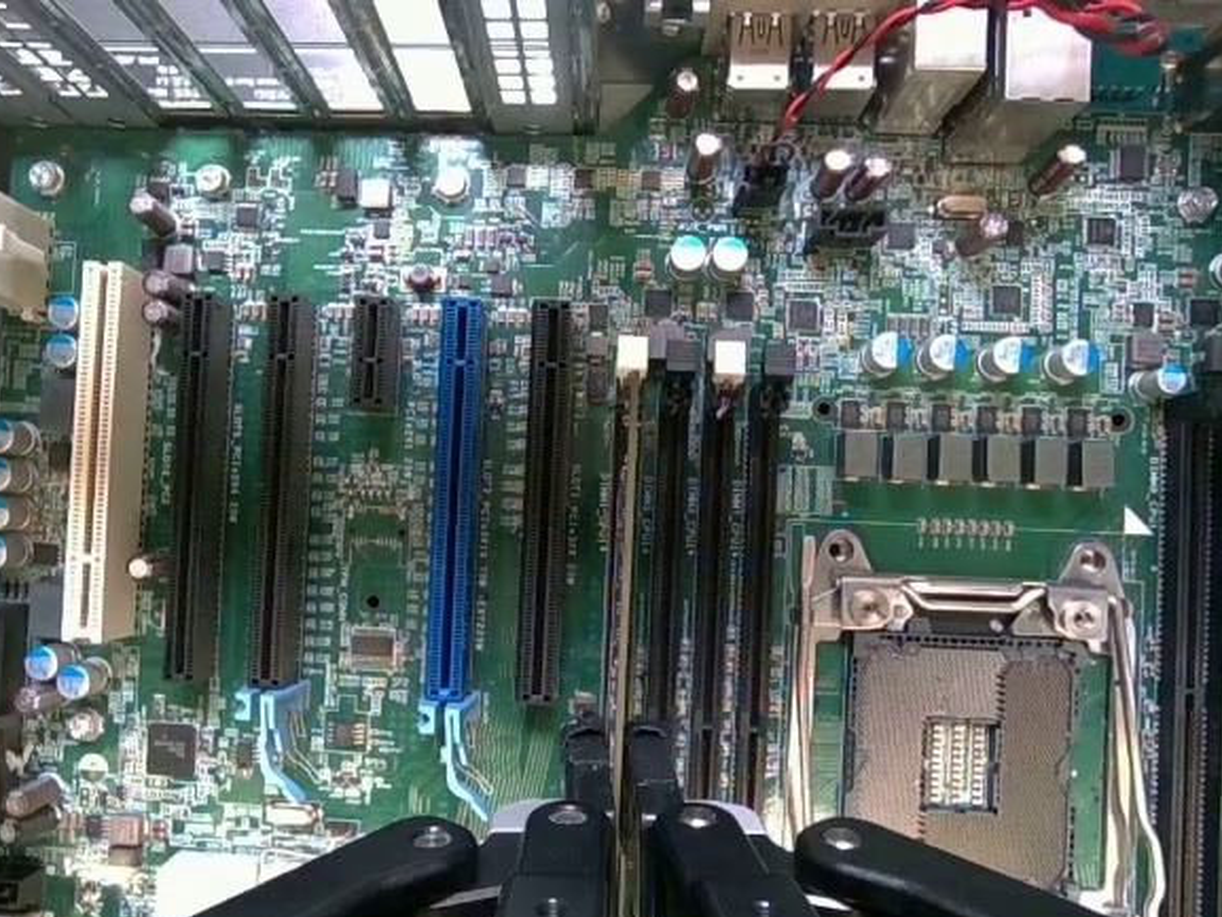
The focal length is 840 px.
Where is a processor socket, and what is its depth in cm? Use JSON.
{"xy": [964, 723], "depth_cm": 18.6}
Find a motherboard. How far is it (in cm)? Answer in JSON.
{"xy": [378, 570], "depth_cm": 19.6}
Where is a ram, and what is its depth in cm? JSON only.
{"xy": [615, 553], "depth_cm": 19.1}
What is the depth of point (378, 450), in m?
0.197
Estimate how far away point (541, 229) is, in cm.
19.6
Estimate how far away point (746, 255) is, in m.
0.184
